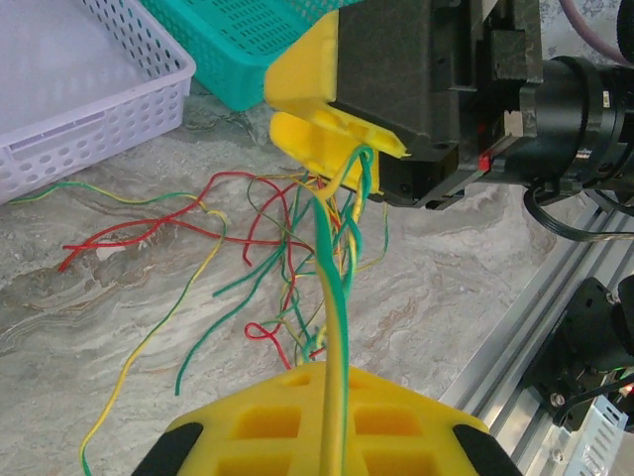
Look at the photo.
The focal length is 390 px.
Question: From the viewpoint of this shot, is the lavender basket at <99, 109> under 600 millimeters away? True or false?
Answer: true

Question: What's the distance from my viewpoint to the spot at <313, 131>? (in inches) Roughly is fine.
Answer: Maybe 8 inches.

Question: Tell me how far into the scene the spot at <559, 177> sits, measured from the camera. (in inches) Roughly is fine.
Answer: I'd say 7 inches.

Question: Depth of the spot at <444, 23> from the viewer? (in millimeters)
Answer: 145 millimeters from the camera.

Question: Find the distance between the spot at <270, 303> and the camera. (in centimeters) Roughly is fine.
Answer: About 35 centimeters.

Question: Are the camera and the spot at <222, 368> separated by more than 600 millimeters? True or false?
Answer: false

